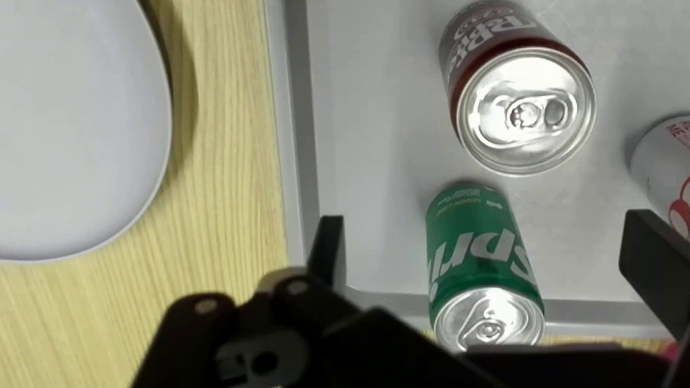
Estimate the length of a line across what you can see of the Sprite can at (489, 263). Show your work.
True size: about 5.2 cm
Endpoints: (428, 269), (528, 260)
Size in the image = sqrt((528 - 428)^2 + (269 - 260)^2) = 100 px
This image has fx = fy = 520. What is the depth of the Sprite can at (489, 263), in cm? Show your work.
Distance from the camera = focal length * true size / size in the image = 520 * 5.2 / 100 = 27.0 cm
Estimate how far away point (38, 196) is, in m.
0.351
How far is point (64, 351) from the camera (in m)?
0.426
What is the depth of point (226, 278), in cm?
38.2
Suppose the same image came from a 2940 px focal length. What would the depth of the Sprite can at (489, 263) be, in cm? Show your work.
Distance from the camera = focal length * true size / size in the image = 2940 * 5.2 / 100 = 152.9 cm
